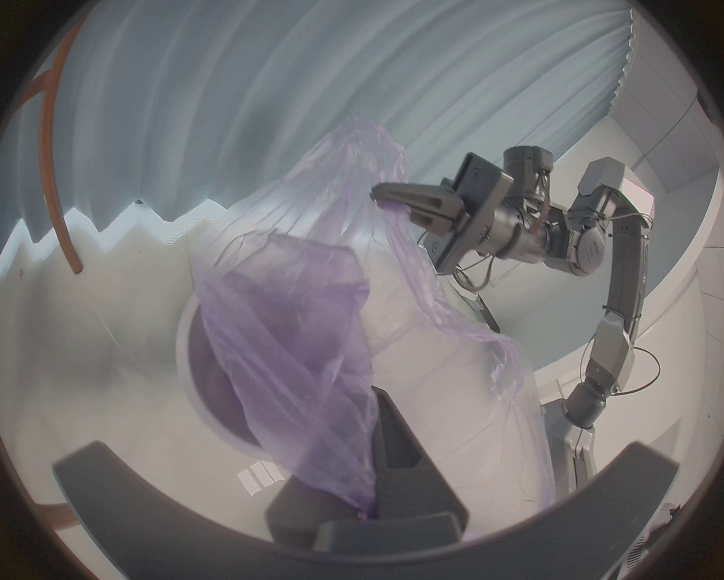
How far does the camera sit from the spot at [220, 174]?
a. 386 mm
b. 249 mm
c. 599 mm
a
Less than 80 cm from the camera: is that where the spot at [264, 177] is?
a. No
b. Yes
b
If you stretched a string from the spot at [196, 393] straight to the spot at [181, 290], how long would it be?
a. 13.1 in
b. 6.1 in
a
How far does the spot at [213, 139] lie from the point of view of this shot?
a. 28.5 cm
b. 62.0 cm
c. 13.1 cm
a
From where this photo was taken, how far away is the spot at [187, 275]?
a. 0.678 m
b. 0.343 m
b
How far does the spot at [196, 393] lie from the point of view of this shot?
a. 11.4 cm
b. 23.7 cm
a
